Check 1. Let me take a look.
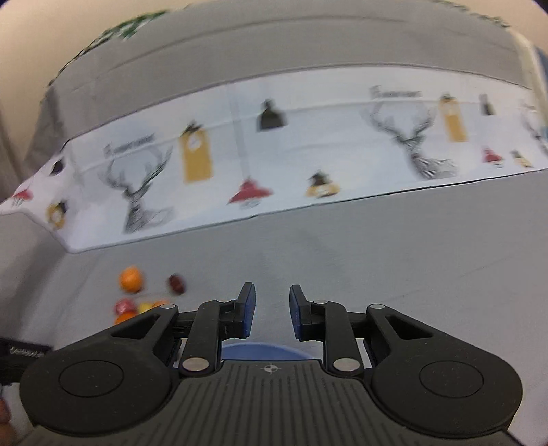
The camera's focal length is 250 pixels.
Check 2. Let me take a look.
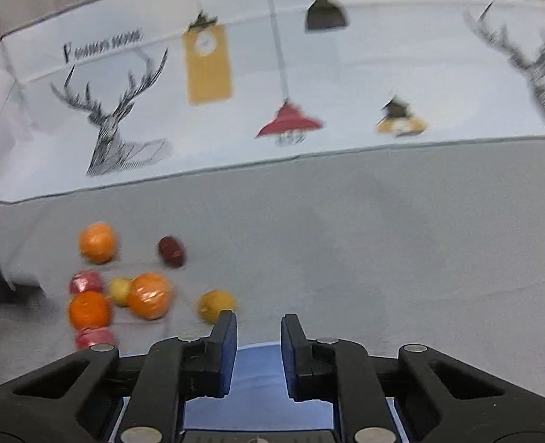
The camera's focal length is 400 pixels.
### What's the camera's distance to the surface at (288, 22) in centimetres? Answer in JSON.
{"estimate_cm": 48.4}

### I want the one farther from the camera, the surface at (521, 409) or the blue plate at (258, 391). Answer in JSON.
{"estimate": "blue plate at (258, 391)"}

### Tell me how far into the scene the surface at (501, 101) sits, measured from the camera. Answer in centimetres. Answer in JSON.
{"estimate_cm": 45.2}

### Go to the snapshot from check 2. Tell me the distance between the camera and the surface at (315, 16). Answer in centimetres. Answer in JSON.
{"estimate_cm": 47.8}

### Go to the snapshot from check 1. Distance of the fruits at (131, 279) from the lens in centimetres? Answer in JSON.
{"estimate_cm": 33.3}

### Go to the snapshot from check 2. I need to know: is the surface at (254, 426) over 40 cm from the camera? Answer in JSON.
{"estimate": false}

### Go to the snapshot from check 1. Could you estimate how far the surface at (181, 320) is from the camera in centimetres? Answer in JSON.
{"estimate_cm": 8.7}

